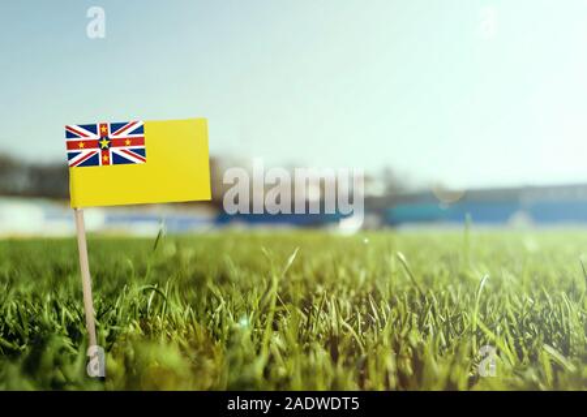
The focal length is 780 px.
camera to the yellow flag at (138, 162) distance pls

193 millimetres

For this photo, is the wooden stick or the point at (171, 321) closer to the camera?

The wooden stick

Measure how far the yellow flag at (138, 162) and the wooden stick at (85, 275) are from each other.

32 millimetres

